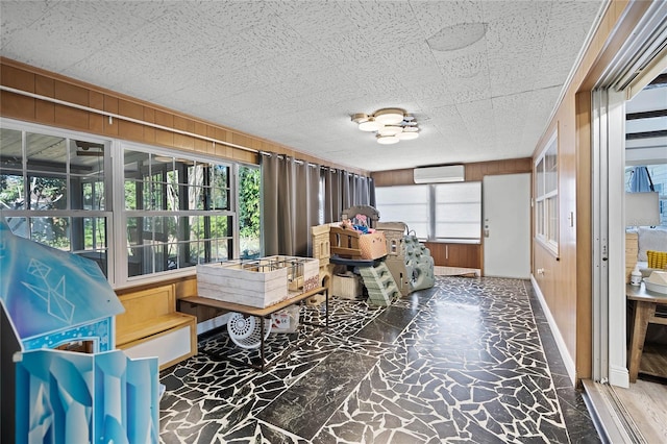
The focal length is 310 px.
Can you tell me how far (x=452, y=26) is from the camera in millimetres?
1707

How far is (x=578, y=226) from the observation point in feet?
7.12

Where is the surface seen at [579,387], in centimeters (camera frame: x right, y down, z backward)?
(176, 118, -223)

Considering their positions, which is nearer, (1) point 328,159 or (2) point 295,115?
(2) point 295,115

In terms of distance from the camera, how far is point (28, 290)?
2.41 feet

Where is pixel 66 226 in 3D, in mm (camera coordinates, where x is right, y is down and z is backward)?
(-2138, 38, -2488)

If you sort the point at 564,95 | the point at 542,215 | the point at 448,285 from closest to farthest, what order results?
the point at 564,95 → the point at 542,215 → the point at 448,285

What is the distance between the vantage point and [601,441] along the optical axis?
68.5 inches

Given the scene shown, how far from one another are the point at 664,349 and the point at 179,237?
4525mm

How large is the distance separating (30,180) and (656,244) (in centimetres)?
586

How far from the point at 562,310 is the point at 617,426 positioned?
121 cm

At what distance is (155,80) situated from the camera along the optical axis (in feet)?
7.75

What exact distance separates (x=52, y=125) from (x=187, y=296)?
1.84 meters

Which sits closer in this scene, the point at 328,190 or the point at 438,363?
the point at 438,363

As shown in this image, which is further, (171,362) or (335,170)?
(335,170)

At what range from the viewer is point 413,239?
5.42 metres

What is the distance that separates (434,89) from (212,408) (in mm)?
2934

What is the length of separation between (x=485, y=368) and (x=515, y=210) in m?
4.23

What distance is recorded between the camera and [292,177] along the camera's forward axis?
461 centimetres

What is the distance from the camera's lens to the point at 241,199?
168 inches

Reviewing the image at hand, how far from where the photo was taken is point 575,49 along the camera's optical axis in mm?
1970

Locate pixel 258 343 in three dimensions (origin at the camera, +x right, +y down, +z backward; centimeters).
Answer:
(-76, 123, -316)

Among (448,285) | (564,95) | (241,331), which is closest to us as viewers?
(564,95)
